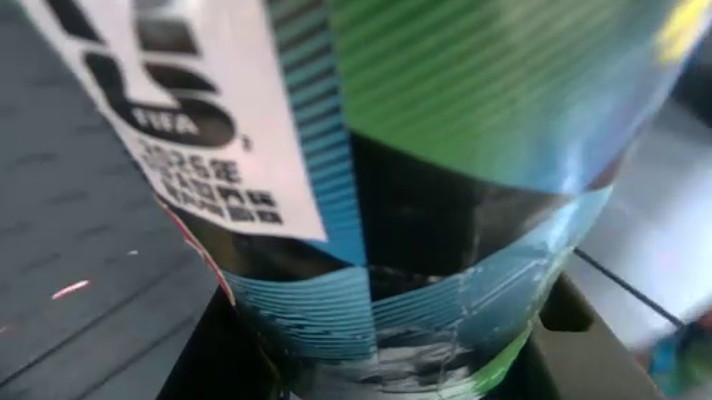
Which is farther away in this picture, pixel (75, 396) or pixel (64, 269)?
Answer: pixel (75, 396)
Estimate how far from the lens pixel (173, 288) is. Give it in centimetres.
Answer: 27.0
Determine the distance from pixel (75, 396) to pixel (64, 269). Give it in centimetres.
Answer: 10.7
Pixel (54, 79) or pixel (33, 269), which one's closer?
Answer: pixel (54, 79)
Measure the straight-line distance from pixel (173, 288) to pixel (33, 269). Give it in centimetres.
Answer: 8.5
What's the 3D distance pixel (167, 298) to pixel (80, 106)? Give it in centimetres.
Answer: 14.1
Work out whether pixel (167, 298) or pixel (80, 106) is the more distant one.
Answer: pixel (167, 298)
